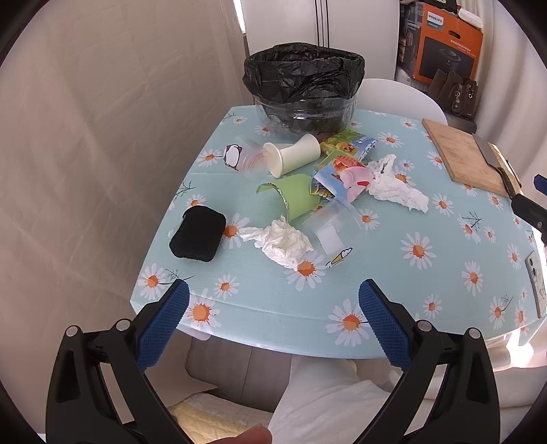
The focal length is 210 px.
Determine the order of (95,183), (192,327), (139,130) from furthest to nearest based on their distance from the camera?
(139,130), (95,183), (192,327)

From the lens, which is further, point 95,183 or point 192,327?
point 95,183

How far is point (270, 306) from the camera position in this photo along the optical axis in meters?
0.260

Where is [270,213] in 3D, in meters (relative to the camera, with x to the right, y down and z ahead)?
(-0.004, -0.013, 0.341)

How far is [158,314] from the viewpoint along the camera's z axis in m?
0.074

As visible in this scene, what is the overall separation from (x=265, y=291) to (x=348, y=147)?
0.969 ft

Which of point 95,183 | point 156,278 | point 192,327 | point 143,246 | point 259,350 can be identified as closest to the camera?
point 192,327

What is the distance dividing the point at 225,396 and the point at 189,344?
31.9cm

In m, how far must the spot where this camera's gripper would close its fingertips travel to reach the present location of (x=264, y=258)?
0.171

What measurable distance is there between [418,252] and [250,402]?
937 mm

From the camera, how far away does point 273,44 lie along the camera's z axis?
101.1 cm

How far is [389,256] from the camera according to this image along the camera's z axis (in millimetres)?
275

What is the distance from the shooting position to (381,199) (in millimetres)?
324

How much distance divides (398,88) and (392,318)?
0.732 metres

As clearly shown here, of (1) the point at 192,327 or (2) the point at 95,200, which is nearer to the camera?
(1) the point at 192,327

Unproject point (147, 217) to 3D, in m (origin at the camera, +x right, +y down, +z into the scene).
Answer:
(-0.381, -0.013, 0.562)

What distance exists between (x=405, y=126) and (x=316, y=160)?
31.8 centimetres

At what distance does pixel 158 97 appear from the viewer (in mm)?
505

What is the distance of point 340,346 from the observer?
8.62 inches

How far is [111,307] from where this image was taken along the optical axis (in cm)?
41.1

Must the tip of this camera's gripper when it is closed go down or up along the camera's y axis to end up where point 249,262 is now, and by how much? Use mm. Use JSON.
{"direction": "down", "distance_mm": 24}

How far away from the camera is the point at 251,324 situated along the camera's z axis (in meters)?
0.249

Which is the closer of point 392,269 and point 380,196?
point 392,269

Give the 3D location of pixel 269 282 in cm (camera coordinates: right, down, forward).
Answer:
(-0.5, 8.2, 27.9)

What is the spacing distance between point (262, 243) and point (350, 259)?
0.415ft

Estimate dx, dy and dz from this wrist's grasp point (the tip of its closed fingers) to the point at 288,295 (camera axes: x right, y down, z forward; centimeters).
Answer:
(2.1, 6.2, 13.5)

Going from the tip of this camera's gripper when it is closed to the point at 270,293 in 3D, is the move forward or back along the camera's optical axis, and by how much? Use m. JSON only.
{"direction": "forward", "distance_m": 0.139}
